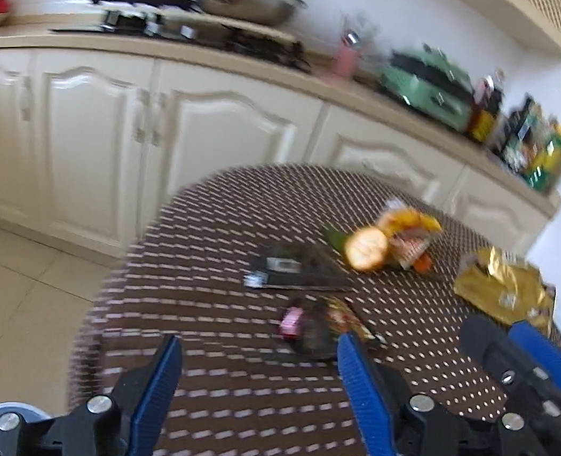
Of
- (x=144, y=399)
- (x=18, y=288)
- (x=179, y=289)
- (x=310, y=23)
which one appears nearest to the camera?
(x=144, y=399)

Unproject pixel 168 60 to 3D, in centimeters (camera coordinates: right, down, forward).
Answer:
(-25.0, -39.4, 66.1)

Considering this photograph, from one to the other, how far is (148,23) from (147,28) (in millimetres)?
21

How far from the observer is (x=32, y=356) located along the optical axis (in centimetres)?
69.6

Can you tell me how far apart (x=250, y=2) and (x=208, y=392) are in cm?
89.5

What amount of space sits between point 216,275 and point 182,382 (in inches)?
3.61

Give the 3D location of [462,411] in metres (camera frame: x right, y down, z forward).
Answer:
(0.144, 0.136, 0.196)

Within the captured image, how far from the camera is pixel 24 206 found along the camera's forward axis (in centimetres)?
91.4

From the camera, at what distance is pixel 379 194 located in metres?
0.463

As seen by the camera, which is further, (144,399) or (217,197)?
(217,197)

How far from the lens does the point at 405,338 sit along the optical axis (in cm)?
24.3

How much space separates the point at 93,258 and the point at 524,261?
121.3 cm

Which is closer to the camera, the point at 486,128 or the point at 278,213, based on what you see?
the point at 278,213

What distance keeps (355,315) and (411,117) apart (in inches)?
25.98

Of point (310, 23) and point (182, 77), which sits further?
point (310, 23)

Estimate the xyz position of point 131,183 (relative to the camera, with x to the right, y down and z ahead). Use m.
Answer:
(-0.417, -0.132, 0.856)

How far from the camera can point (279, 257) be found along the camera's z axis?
0.274 metres

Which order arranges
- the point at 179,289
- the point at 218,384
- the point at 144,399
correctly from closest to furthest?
1. the point at 144,399
2. the point at 218,384
3. the point at 179,289

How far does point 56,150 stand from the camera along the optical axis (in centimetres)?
79.6

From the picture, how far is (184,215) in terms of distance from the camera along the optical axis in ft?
0.929

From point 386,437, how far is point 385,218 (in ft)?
0.961

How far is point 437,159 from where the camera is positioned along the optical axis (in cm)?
75.9

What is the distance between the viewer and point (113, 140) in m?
0.780
